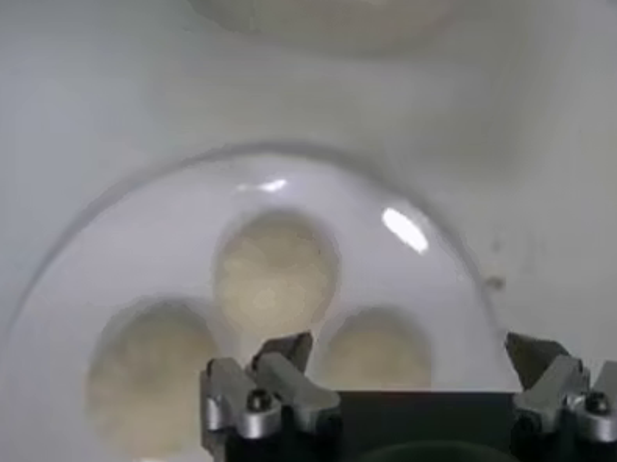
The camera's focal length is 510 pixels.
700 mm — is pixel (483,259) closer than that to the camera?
yes
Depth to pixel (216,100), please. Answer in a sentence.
That's 370 mm.
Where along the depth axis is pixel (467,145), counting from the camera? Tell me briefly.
Approximately 374 mm.
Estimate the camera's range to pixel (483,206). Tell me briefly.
Roughly 366 mm from the viewpoint.
